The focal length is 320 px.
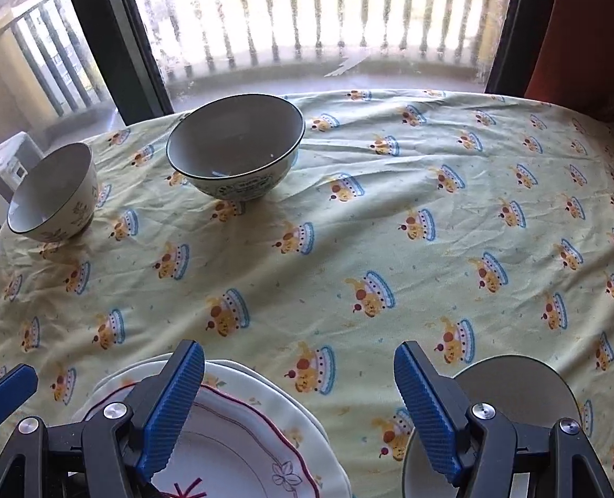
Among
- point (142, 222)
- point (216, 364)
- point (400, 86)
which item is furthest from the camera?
point (400, 86)

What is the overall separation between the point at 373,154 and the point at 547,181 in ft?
0.775

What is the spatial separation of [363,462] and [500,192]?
305 mm

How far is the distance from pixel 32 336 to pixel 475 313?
0.434 m

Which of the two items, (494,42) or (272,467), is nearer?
(272,467)

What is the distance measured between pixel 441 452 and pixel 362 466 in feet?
0.504

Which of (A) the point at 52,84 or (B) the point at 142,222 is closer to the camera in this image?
(B) the point at 142,222

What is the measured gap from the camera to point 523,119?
0.395 meters

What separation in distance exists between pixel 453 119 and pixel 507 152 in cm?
8.6

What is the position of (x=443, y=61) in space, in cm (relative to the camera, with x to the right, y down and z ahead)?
(28.8, -39.7, 55.6)

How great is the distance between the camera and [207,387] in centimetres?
17.5

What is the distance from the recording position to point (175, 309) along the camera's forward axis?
0.257 m

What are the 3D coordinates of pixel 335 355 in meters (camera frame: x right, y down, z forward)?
(0.021, 0.080, 0.234)

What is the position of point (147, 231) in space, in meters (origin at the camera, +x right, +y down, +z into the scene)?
(-0.163, -0.019, 0.303)

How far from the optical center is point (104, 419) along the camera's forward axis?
0.066 meters

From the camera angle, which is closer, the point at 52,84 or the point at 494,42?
the point at 494,42

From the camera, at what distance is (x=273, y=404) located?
0.178 metres

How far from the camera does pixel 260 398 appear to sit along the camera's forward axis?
7.09 inches

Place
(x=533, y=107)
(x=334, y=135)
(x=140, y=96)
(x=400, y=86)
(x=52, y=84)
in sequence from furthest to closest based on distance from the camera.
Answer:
(x=52, y=84)
(x=400, y=86)
(x=140, y=96)
(x=533, y=107)
(x=334, y=135)

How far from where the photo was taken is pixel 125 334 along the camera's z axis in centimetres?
24.3

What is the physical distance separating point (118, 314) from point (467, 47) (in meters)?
0.754

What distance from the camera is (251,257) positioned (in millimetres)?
280

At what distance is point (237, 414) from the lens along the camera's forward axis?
6.59 inches
